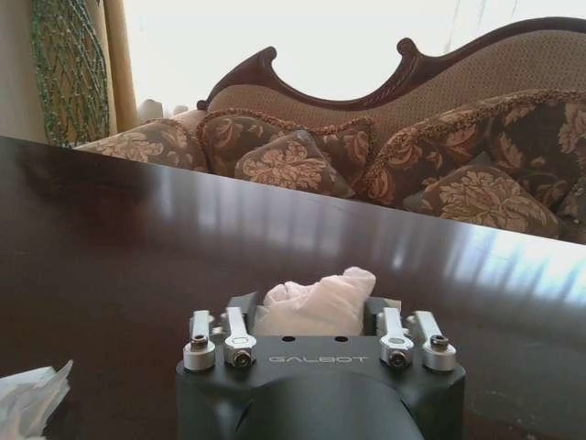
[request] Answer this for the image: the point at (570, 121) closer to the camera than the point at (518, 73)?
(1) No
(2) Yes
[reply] 2
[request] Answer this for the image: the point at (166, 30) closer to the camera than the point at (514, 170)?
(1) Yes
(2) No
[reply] 2
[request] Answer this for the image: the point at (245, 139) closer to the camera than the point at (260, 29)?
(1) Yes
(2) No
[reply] 1
